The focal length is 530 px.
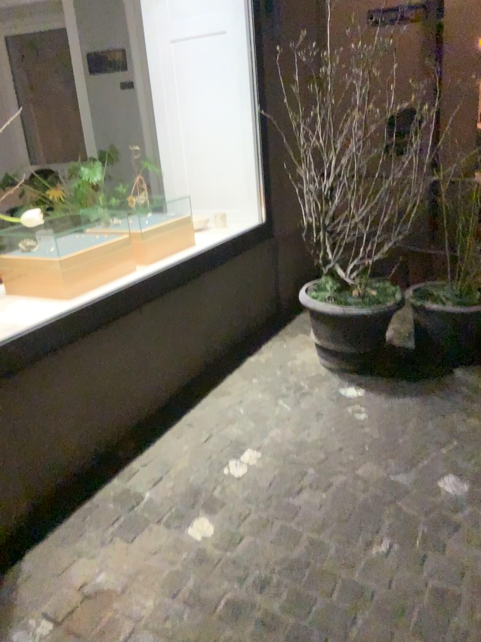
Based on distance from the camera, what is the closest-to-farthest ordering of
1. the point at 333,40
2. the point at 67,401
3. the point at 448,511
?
the point at 448,511 < the point at 67,401 < the point at 333,40

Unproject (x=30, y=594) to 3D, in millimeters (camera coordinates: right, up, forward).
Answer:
(-626, -837, 1599)

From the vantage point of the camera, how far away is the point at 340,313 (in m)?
2.67

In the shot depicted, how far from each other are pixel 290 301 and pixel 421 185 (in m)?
1.34

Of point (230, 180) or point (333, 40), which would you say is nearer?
point (333, 40)

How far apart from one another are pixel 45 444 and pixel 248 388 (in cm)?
112

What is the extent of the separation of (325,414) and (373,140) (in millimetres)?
1328

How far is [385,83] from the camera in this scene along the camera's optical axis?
7.58 feet

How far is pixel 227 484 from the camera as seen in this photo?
207 centimetres

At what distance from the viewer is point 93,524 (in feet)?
6.13

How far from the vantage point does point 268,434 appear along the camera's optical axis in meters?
2.39

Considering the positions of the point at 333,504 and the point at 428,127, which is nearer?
the point at 333,504

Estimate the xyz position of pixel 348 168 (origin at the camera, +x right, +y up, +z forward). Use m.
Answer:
(0.57, 0.76, 2.78)

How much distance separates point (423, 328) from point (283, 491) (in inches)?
53.6

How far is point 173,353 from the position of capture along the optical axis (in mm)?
2732

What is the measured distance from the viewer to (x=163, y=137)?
373 centimetres

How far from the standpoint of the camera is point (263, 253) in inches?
139

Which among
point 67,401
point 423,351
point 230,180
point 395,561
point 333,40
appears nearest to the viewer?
point 395,561

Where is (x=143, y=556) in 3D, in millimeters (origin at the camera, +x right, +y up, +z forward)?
(-316, -793, 1748)

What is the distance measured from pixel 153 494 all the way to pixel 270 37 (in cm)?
303

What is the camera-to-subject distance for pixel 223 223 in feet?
11.9

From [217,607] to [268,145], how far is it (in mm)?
2951
